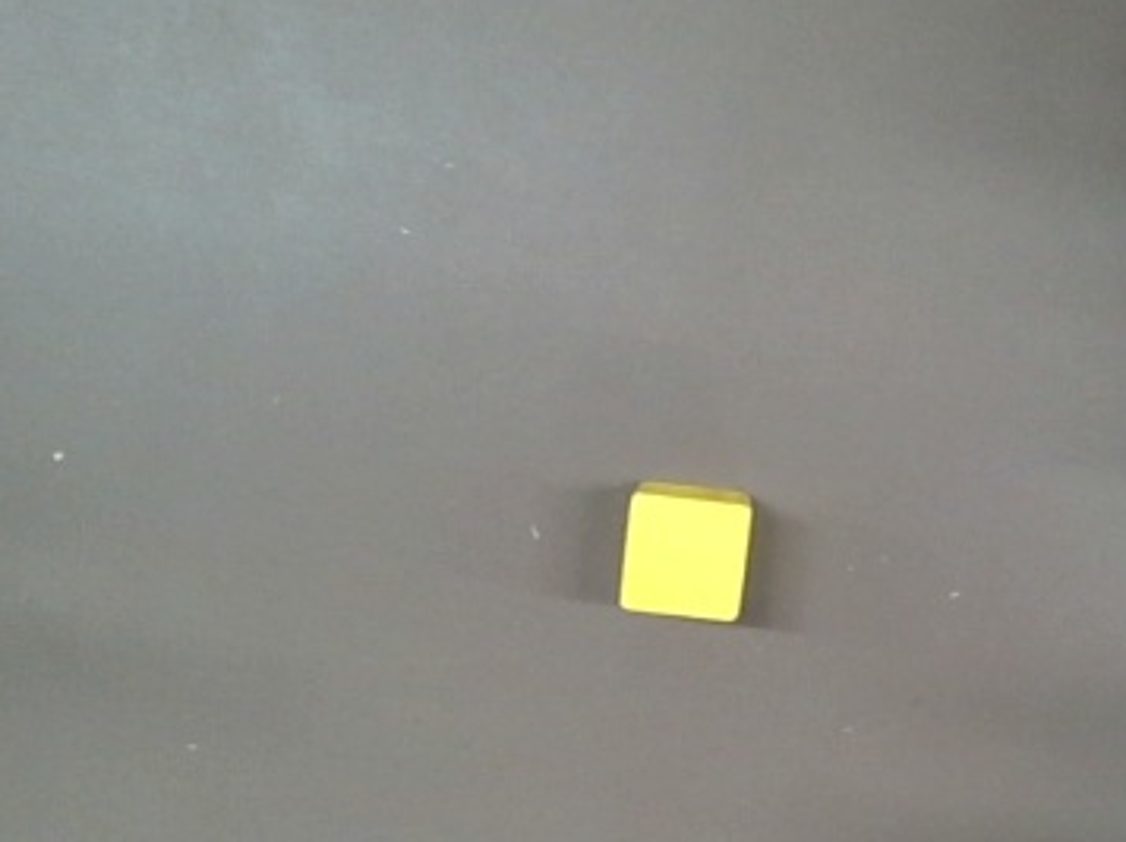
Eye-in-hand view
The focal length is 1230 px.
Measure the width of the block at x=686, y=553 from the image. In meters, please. 0.05 meters
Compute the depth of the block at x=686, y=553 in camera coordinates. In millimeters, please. 504 millimeters
